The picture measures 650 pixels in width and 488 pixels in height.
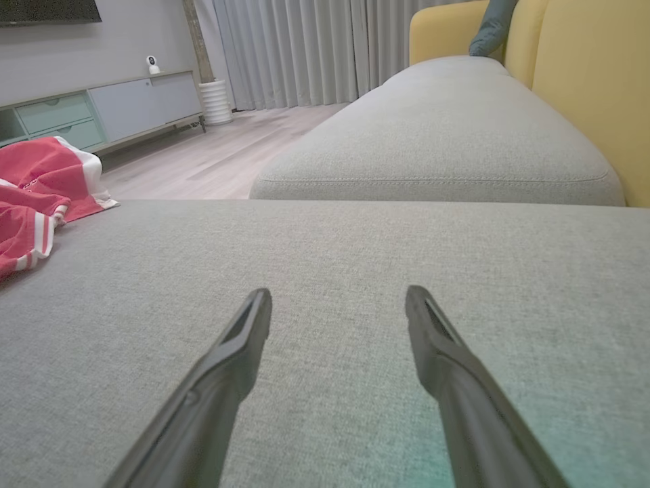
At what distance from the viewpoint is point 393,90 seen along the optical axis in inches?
41.82

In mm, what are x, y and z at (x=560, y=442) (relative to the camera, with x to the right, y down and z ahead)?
(75, 63, 97)

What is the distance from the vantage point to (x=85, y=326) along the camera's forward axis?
18.8 cm

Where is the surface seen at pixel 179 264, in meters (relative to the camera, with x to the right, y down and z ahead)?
(-0.102, 0.015, 0.236)

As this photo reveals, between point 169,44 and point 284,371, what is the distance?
12.119 feet

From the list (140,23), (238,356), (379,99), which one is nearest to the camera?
(238,356)

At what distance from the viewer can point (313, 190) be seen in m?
0.518

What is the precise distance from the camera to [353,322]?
15.7cm

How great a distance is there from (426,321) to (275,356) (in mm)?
81

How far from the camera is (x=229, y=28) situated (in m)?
3.673

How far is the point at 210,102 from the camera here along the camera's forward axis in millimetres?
3243

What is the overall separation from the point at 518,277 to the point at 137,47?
345.2 cm

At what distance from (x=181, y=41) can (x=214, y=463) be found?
3.875 m

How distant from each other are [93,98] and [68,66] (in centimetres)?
45.3

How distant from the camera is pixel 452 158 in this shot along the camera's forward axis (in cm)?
47.3

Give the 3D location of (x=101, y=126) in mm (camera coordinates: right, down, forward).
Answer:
(-1414, -744, 2179)

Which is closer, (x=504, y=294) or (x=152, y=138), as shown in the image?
(x=504, y=294)

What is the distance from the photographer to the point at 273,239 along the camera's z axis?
25.4cm

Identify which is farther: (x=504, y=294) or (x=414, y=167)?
(x=414, y=167)

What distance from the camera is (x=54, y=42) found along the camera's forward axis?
7.226 feet

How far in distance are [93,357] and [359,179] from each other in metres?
0.404

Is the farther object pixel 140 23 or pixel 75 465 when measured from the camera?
pixel 140 23

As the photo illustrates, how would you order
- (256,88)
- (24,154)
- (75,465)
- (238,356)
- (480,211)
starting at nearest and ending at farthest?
(238,356) → (75,465) → (480,211) → (24,154) → (256,88)
